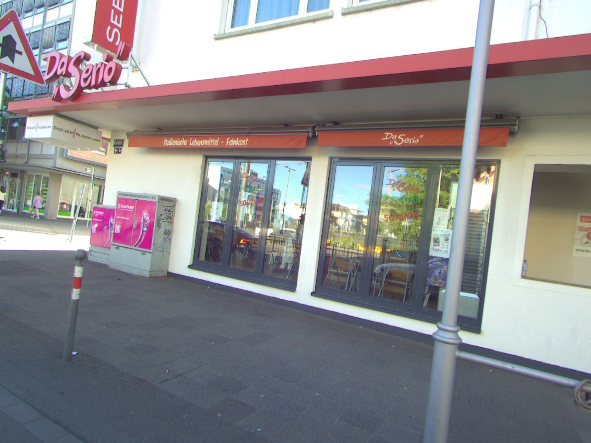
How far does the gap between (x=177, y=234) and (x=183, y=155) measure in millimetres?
1702

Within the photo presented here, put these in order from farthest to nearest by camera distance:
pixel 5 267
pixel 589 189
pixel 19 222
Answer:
pixel 19 222 → pixel 5 267 → pixel 589 189

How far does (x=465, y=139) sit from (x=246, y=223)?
38.5 ft

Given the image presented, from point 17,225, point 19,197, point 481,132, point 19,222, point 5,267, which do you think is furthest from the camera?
point 19,197

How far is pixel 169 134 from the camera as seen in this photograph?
7.87 m

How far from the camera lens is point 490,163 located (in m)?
5.30

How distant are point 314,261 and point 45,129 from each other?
7138mm

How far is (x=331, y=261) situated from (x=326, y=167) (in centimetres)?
171

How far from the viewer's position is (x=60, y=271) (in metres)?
7.32

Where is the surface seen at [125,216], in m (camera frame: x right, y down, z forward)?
(-3.86, -0.10, 8.25)

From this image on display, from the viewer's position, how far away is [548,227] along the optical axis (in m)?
6.51

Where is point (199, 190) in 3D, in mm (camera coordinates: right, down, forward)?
(-2089, -643, 7959)

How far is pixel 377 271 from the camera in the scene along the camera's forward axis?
6.48 metres

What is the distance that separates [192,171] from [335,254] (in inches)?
142

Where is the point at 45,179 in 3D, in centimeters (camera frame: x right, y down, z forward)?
(-1884, -301, 2756)

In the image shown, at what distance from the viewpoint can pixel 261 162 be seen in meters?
7.25

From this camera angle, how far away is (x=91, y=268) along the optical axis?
323 inches

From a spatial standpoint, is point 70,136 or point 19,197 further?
point 19,197

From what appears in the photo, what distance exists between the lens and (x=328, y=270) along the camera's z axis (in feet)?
22.4

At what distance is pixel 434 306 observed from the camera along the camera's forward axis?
6.41 m

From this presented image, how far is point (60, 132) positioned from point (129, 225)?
2.81 metres

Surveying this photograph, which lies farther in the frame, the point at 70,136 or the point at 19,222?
the point at 19,222

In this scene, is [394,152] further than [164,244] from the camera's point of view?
No
